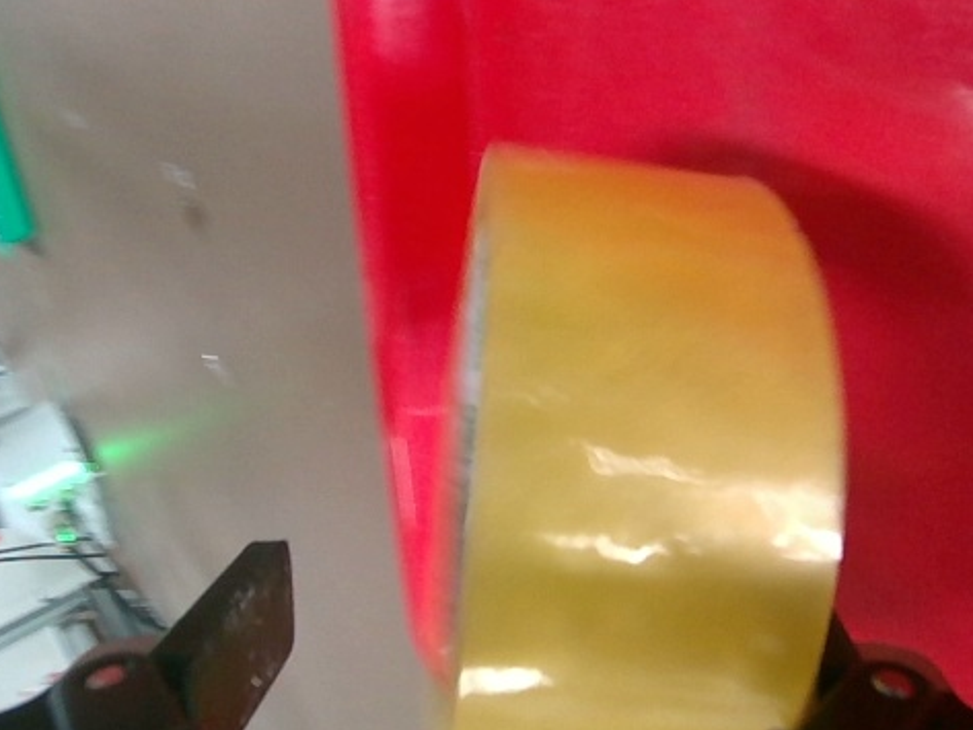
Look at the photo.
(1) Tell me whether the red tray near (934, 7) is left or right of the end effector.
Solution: right
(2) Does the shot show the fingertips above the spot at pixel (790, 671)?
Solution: yes
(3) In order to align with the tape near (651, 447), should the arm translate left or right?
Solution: right
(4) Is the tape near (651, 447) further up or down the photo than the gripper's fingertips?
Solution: up
